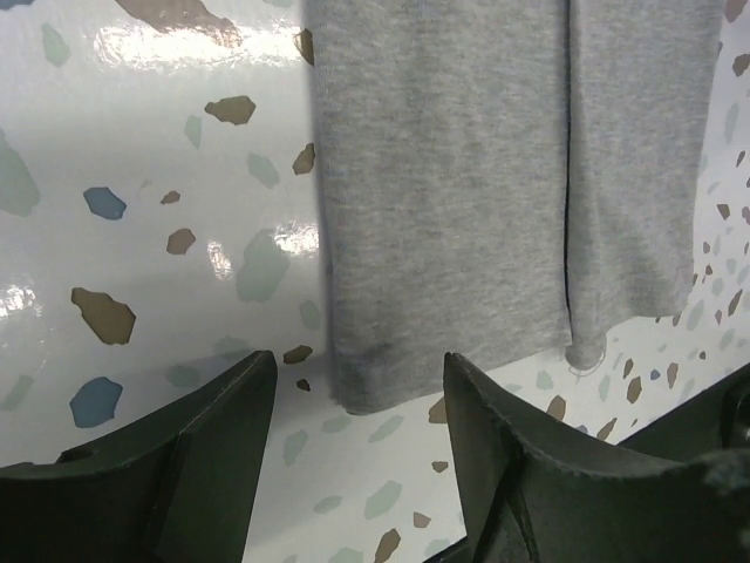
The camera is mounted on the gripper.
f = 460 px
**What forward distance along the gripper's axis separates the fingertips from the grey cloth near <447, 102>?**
~7.3cm

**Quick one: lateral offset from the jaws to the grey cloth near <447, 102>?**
Right by 3.1cm

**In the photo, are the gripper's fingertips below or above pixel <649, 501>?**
Above

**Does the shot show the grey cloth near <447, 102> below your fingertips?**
No

